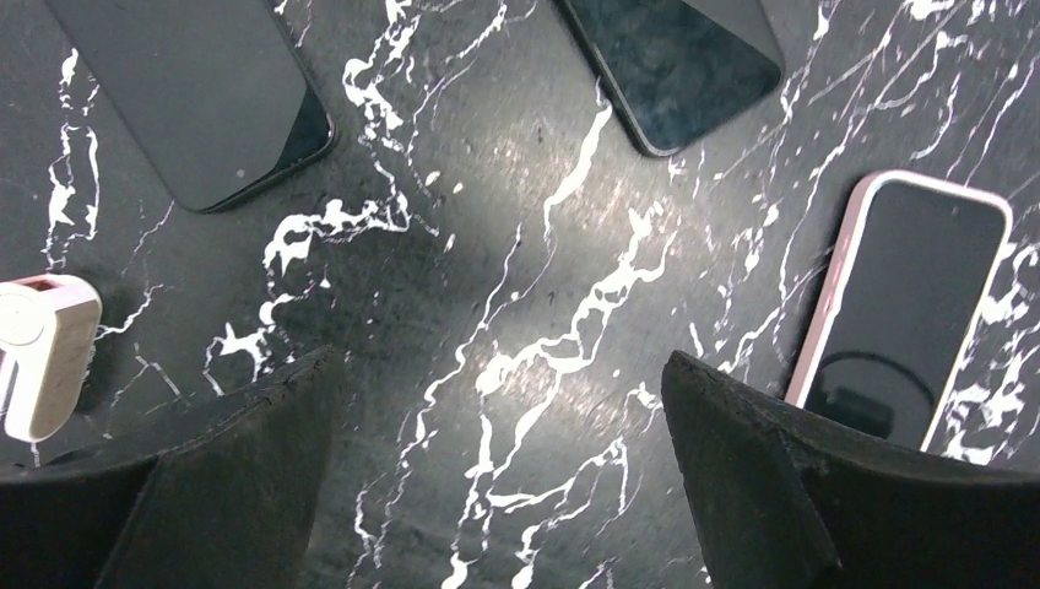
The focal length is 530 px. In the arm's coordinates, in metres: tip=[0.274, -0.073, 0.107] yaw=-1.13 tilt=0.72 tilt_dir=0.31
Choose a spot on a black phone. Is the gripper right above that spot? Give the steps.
Black phone: pixel (683, 54)
Going straight down, the gripper lands at: (482, 306)
Error right in the image ≈ 0.083 m
Error up in the image ≈ 0.107 m
Image right, in the arm's axes = (cos(yaw), sin(yaw)) = (cos(-1.13), sin(-1.13)) = (0.427, -0.904)
Image up, in the arm's axes = (-sin(yaw), cos(yaw)) = (0.904, 0.427)
Move = error right · image right + error up · image up = 0.083 · (0.427, -0.904) + 0.107 · (0.904, 0.427) = (0.132, -0.029) m
Target = tip + move = (0.274, -0.073) + (0.132, -0.029) = (0.406, -0.102) m
Distance to move = √(0.132² + (-0.029)²) = 0.135 m
Lined up (within 0.02 m)? 0.135 ≥ 0.02, so no
